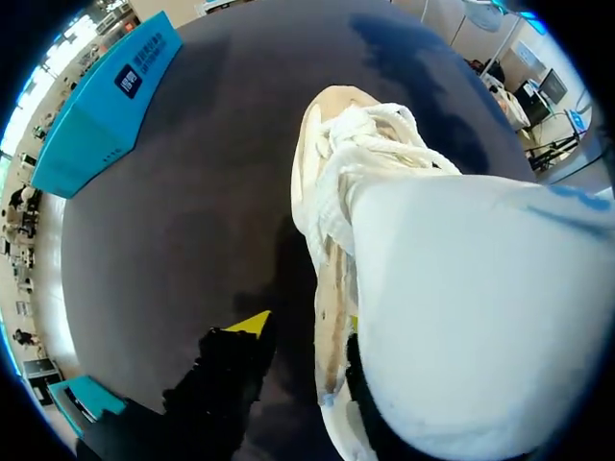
In this image, the depth of the point at (446, 118) is roughly 18 cm.
The range from the camera to the point at (159, 301) is 17 cm.
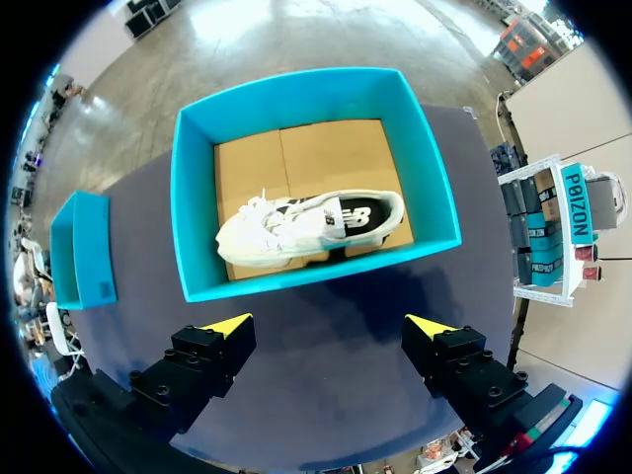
In this image, the depth of the point at (202, 231) is roughly 29 cm.
The range from the camera to the point at (172, 327) is 34 cm.
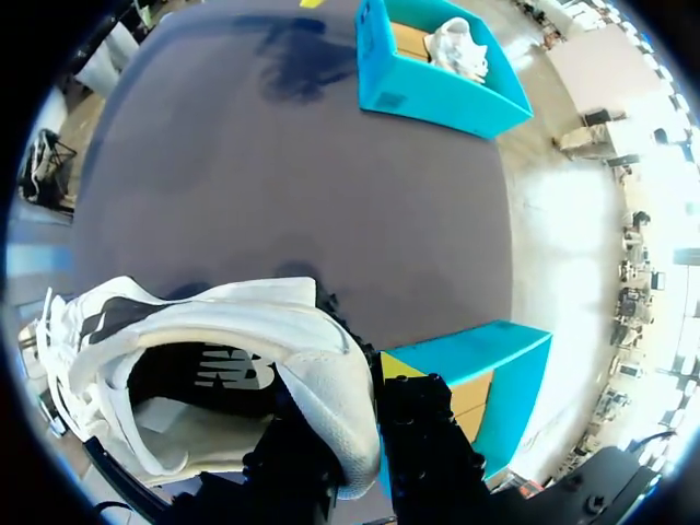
In this image, the depth of the point at (531, 261) is roughly 159 cm.
The range from the camera to the point at (385, 86) is 26 cm.
